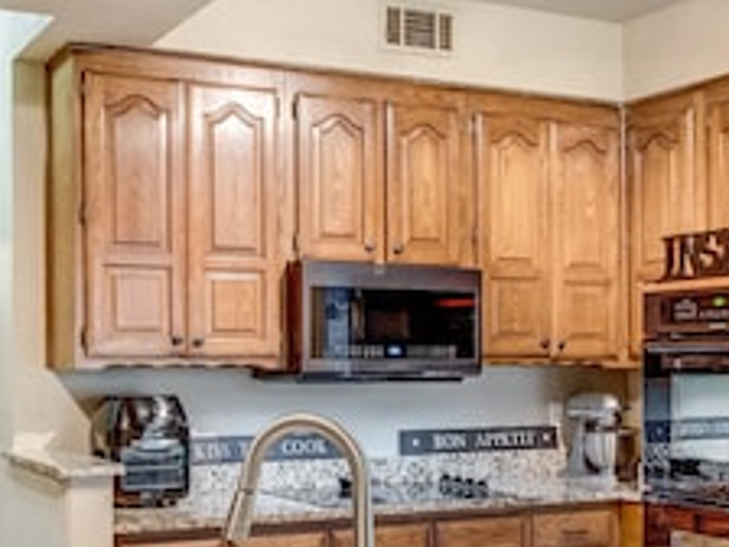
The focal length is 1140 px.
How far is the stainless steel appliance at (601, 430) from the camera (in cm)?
450.0
